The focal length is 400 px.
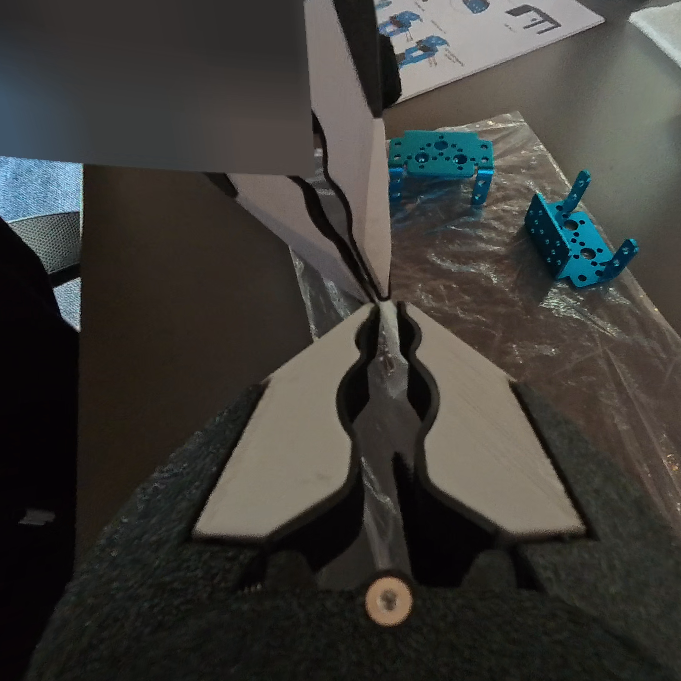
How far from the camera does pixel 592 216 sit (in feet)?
0.716

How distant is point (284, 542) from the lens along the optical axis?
0.065 m

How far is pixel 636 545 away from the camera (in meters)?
0.055

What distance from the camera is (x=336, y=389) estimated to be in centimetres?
9.4

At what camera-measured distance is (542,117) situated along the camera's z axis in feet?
0.853

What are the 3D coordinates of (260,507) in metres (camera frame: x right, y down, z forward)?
(-0.013, 0.028, 0.069)

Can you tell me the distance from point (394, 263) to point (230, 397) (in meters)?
0.111

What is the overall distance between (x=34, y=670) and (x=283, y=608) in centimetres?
3.1

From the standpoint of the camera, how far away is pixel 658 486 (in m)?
0.152

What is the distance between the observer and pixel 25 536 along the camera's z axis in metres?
0.196

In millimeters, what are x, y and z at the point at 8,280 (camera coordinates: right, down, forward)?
(-171, -31, 236)

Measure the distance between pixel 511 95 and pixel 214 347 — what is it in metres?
0.264

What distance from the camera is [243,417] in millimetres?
89

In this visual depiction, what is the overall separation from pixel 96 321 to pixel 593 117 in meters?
0.334

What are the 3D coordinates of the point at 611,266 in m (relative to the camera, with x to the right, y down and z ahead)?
(0.147, -0.040, 0.197)

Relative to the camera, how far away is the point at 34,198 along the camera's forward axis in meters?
1.421

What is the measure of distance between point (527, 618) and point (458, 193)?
0.235 metres

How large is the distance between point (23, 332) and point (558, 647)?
0.876ft
